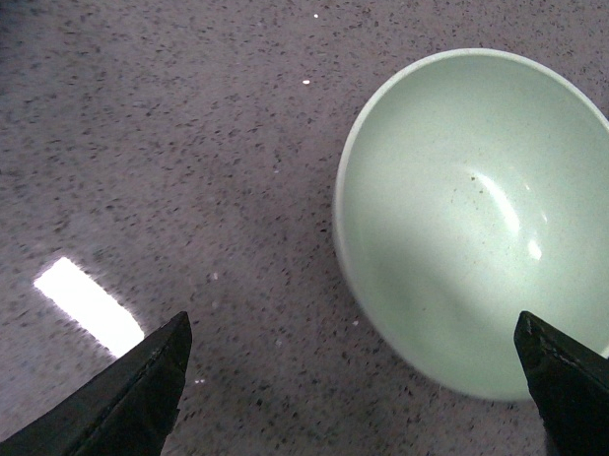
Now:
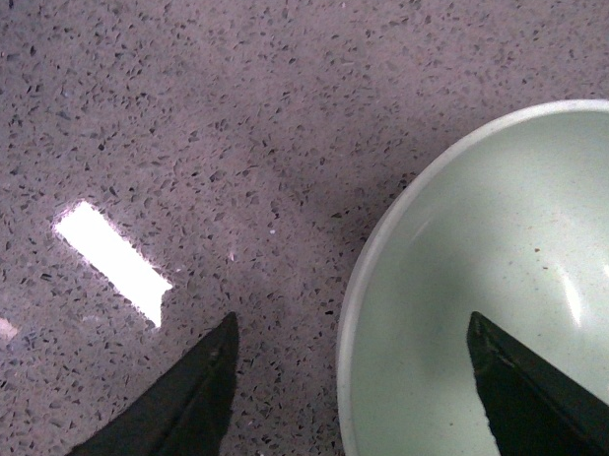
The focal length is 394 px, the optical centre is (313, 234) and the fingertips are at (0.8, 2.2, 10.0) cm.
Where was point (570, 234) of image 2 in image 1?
[494, 163]
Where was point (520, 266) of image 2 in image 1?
[462, 192]
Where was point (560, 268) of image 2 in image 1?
[492, 190]
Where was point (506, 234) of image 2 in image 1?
[448, 168]
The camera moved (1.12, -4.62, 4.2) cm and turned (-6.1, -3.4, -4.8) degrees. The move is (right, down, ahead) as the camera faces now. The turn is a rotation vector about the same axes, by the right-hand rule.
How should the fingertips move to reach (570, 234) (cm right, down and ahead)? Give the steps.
Same point in image 1: (494, 163)
Lens distortion: small
Corrected for the turn = (494, 163) rotated by (6.1, 3.4, 4.8) degrees = (535, 133)
Disparity in y = 133 - 234 = -101 px
Pixels from centre = 133 - 234 = -101 px
Depth = (focal length × move down - pixels from centre × move ahead) / disparity = (394 × (-4.62) - (-101) × 4.2) / (-101) = (-1820.28 - (-424.2)) / (-101) = -1396.08 / (-101) = 13.8 cm
Right of the camera = (x - centre x) × depth / focal length = (570 - 313) × 13.8 / 394 = 9.0 cm
Down from the camera = (y - centre y) × depth / focal length = (234 - 234) × 13.8 / 394 = 0.0 cm
From the fingertips = (right, down, depth) - fingertips = (9.0, 0.0, 13.8) - (0.8, 2.2, 10.0) = (8.2, -2.2, 3.8) cm
Between the fingers? no
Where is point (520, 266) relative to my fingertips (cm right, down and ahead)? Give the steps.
Same point in image 1: (462, 192)
Lens distortion: small
Corrected for the turn = (462, 192) rotated by (6.1, 3.4, 4.8) degrees = (497, 162)
Disparity in y = 162 - 266 = -104 px
Pixels from centre = 162 - 234 = -72 px
Depth = (focal length × move down - pixels from centre × move ahead) / disparity = (394 × (-4.62) - (-72) × 4.2) / (-104) = (-1820.28 - (-302.4)) / (-104) = -1517.88 / (-104) = 14.6 cm
Right of the camera = (x - centre x) × depth / focal length = (520 - 313) × 14.6 / 394 = 7.7 cm
Down from the camera = (y - centre y) × depth / focal length = (266 - 234) × 14.6 / 394 = 1.2 cm
From the fingertips = (right, down, depth) - fingertips = (7.7, 1.2, 14.6) - (0.8, 2.2, 10.0) = (6.9, -1.0, 4.6) cm
Between the fingers? no
